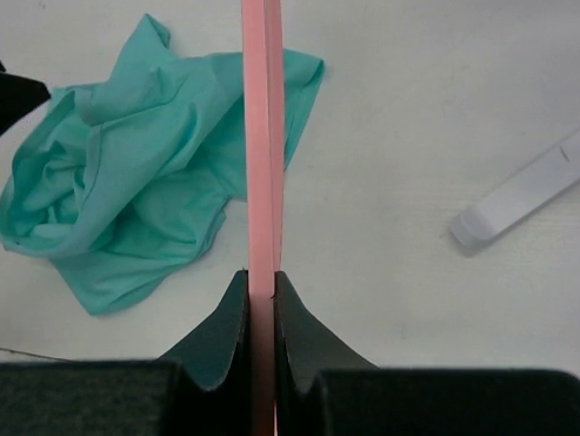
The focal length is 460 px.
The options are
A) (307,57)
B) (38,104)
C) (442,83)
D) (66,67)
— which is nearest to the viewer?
(38,104)

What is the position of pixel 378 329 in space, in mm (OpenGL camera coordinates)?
(74, -93, -393)

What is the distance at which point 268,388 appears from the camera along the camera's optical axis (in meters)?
0.111

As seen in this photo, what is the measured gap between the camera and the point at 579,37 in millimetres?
386

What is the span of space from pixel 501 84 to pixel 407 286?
190 mm

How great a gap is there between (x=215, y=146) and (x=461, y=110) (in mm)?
226

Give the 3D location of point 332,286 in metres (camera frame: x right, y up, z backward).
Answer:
(0.037, -0.061, -0.413)

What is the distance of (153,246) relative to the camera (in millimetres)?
462

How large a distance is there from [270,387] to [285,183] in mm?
345

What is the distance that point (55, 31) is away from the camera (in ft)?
1.985

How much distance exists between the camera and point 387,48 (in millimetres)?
441

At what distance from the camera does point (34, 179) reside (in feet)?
1.584

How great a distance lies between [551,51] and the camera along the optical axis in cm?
39.1

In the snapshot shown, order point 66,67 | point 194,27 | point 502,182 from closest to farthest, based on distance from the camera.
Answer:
point 502,182
point 194,27
point 66,67

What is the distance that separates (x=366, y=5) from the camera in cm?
45.7

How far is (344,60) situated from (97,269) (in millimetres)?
326

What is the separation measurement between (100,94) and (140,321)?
8.94 inches

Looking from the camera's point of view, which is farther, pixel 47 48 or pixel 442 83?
pixel 47 48

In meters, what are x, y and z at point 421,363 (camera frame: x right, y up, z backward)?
(0.105, -0.117, -0.376)

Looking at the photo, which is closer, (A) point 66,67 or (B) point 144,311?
(B) point 144,311

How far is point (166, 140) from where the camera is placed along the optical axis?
1.303 ft

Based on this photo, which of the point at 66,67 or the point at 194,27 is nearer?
the point at 194,27

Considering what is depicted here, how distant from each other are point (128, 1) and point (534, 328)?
56.8cm
